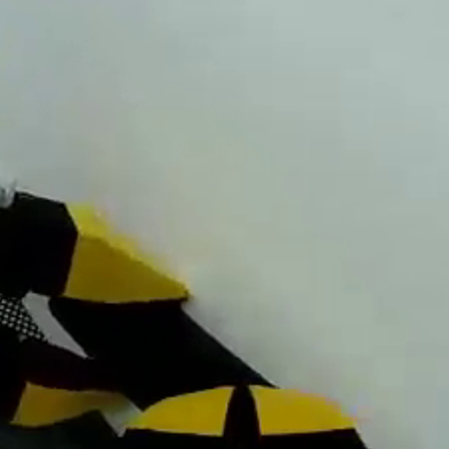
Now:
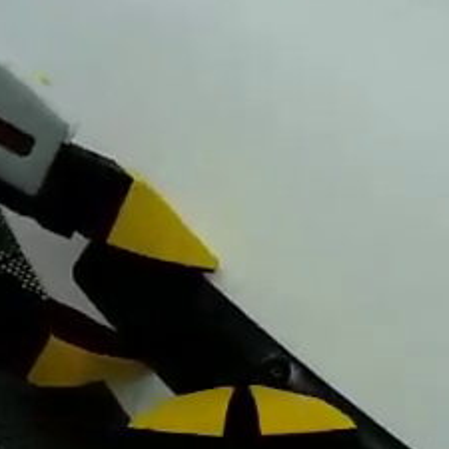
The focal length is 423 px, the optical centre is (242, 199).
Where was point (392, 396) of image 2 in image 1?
[375, 416]
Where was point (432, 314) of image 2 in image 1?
[415, 335]
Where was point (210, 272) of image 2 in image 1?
[183, 301]
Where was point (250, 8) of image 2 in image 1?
[212, 6]
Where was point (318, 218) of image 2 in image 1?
[293, 238]
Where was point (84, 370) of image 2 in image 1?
[73, 406]
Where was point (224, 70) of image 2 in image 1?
[189, 78]
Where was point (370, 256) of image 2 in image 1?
[348, 277]
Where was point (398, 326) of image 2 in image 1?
[380, 348]
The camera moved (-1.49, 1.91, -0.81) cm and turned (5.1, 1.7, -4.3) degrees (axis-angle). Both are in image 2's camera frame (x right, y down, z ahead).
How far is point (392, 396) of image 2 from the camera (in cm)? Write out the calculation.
In image 1: (375, 416)
Lens distortion: too large to triangulate
Depth by eye ≈ 12.1 cm
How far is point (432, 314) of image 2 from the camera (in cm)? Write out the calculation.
In image 1: (415, 335)
Lens distortion: too large to triangulate
Depth by eye ≈ 12.3 cm
